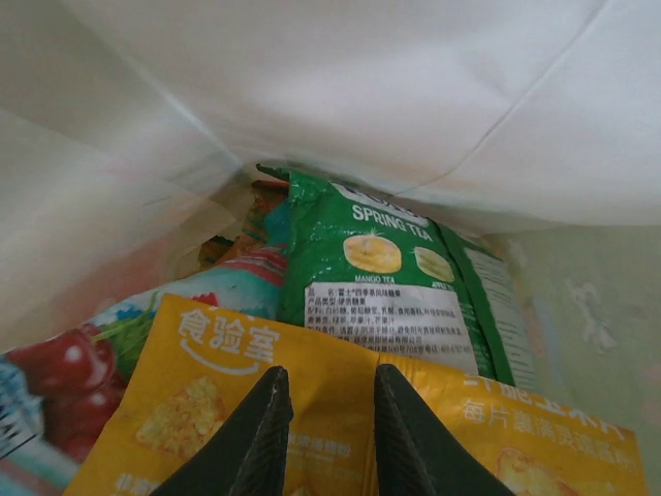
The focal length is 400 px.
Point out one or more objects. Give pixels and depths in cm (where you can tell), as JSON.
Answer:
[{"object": "green-and-white packet", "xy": [387, 264]}, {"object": "yellow-orange packet", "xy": [197, 377], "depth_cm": 9.6}]

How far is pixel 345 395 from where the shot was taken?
10.1cm

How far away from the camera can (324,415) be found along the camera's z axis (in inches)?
3.90

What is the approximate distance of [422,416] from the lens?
2.72 inches

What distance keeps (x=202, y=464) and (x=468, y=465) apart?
38mm

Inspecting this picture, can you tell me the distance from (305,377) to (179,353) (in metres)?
0.03

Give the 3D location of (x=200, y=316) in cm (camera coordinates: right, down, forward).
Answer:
(-3.2, 1.8, 10.3)

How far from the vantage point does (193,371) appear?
0.10 m

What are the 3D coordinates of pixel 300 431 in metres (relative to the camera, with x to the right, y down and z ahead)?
(-0.006, 0.045, 0.097)

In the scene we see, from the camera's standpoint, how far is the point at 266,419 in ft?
0.23

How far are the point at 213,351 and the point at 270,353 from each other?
0.55 inches

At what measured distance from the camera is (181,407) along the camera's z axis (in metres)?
0.09

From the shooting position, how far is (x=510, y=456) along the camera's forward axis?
3.94 inches

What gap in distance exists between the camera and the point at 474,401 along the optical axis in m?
0.10
